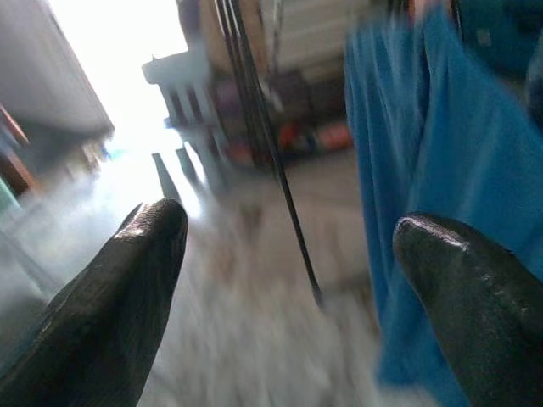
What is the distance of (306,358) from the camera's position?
86.7 centimetres

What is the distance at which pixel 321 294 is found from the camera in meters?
0.966

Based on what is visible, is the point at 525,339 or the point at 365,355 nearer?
the point at 525,339

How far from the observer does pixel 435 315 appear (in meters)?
0.085

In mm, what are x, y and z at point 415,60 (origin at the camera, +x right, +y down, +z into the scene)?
(156, -158, 381)

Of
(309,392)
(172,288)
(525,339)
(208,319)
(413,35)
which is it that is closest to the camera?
(525,339)

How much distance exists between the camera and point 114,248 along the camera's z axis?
71 millimetres

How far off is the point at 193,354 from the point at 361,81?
0.803 m

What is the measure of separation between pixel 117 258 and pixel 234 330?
96.7cm

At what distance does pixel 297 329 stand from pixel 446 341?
90.7cm

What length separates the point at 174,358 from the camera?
3.073 feet

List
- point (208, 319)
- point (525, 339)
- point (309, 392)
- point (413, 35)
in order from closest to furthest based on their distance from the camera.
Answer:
point (525, 339), point (413, 35), point (309, 392), point (208, 319)

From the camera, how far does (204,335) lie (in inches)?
38.44

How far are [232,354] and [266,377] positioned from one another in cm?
11.3

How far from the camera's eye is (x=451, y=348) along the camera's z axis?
0.078 meters

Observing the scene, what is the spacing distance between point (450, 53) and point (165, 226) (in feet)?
1.140

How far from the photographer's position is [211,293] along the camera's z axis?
3.592ft

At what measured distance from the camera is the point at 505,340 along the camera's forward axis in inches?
2.45

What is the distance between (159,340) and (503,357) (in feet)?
0.233

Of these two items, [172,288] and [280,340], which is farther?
[280,340]

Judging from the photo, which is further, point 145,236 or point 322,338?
point 322,338

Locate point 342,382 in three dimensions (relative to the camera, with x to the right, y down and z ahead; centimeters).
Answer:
(15.9, 41.8, 81.0)

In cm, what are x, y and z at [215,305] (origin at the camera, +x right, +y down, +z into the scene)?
(-17.6, 30.8, 105.2)
